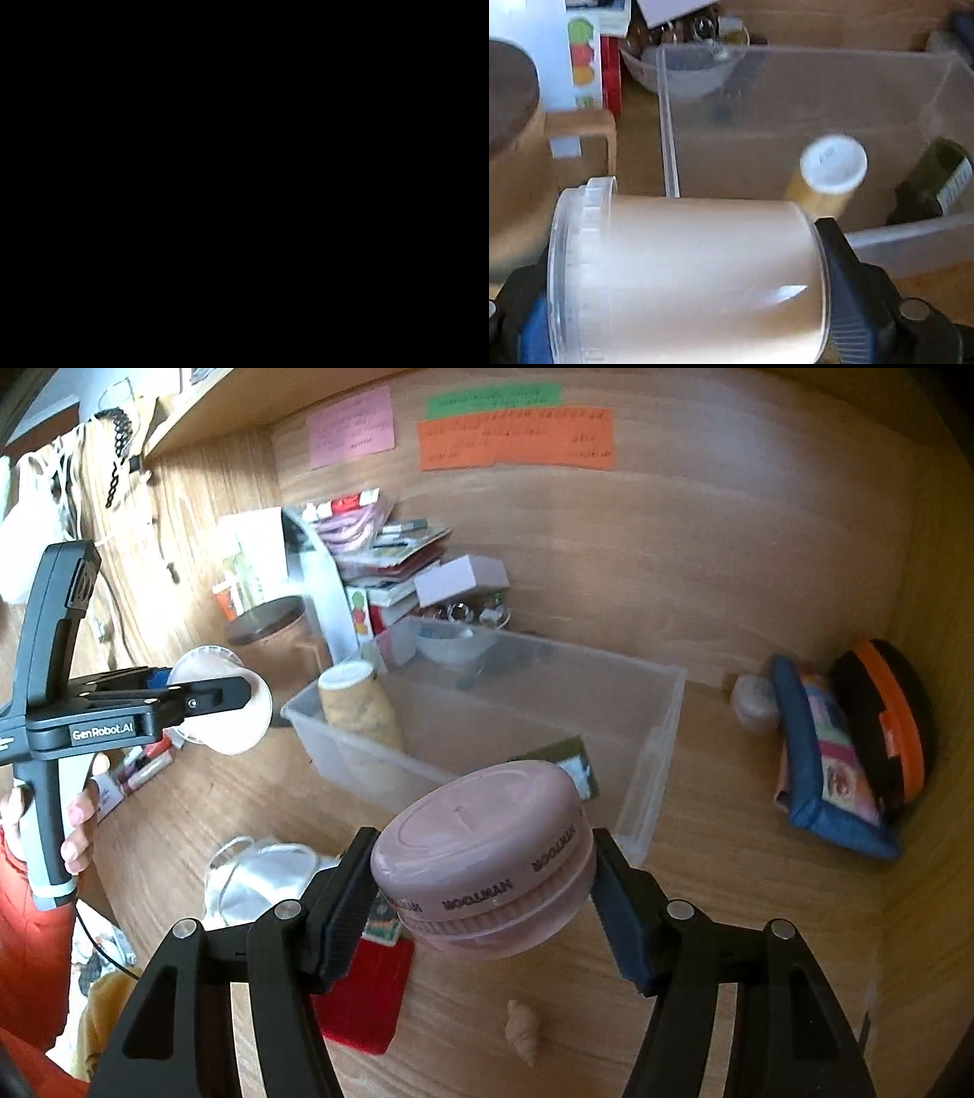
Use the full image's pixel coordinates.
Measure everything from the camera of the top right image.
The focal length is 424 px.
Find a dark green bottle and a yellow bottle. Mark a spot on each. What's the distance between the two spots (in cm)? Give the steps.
Dark green bottle: pixel (934, 180), depth ≈ 24.7 cm
Yellow bottle: pixel (827, 173), depth ≈ 17.1 cm
Offset in the image plane ≈ 10.2 cm
Depth offset = 24.7 - 17.1 = 7.6 cm
Distance = √(offset in the image plane² + depth offset²) = √(10.2² + 7.6²) = 12.7 cm
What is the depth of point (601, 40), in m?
0.27
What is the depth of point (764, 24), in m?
0.40
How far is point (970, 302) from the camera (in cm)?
23.3
